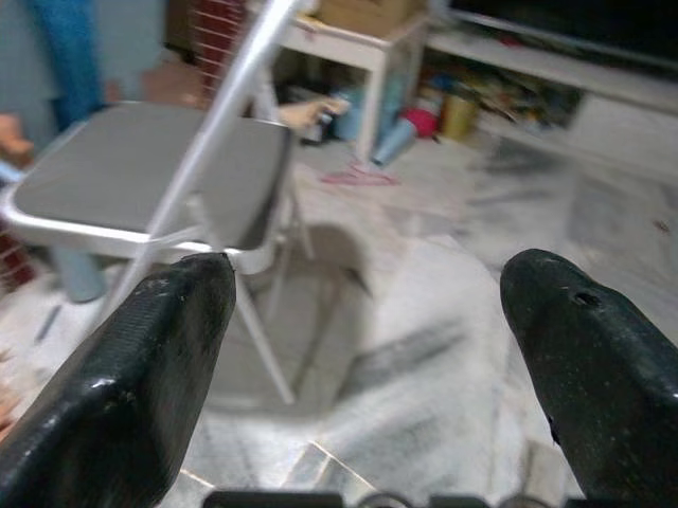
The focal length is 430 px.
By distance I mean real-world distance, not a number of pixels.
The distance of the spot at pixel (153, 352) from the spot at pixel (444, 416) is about 88 centimetres.
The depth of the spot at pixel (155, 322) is 6 centimetres.
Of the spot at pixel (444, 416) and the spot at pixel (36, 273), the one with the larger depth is the spot at pixel (36, 273).
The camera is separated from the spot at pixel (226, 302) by 10 centimetres.
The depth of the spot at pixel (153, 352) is 6 centimetres.
